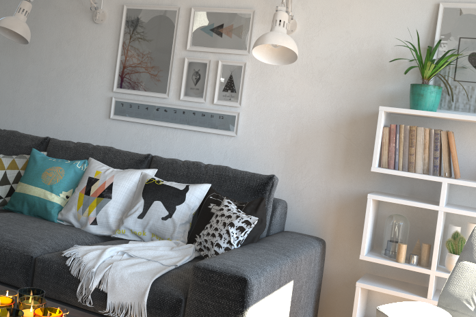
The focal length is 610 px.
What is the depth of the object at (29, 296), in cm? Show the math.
Edge pixels: (17, 299), (45, 299)
Real span ≈ 8.4 cm
Span in the image = 45 - 17 = 28 px
Depth = focal length × real span / span in the image = 610 × 8.4 / 28 = 183.0 cm
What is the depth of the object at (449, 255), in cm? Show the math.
Edge pixels: (453, 224), (450, 271)
Real span ≈ 21.0 cm
Span in the image = √((453 - 450)² + (271 - 224)²) = 47 px
Depth = focal length × real span / span in the image = 610 × 21.0 / 47 = 272.6 cm
